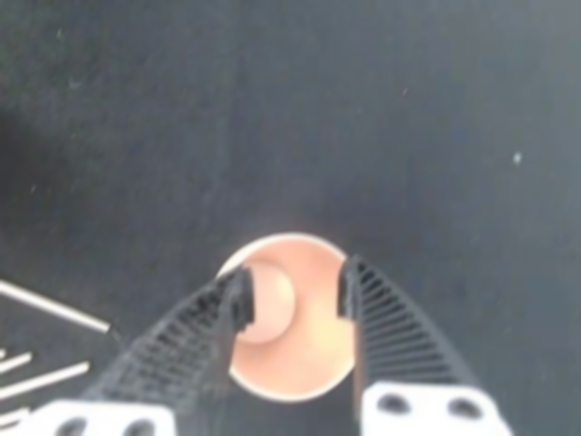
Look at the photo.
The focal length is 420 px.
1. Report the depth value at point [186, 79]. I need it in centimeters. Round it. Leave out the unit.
29
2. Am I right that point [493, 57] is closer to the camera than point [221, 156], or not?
No
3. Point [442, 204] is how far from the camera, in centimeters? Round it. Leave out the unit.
34
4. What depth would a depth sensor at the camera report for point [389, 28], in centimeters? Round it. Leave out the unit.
34
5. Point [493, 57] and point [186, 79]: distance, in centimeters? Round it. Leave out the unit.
26
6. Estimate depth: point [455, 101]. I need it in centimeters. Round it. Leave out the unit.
35
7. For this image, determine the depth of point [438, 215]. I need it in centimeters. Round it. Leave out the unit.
34
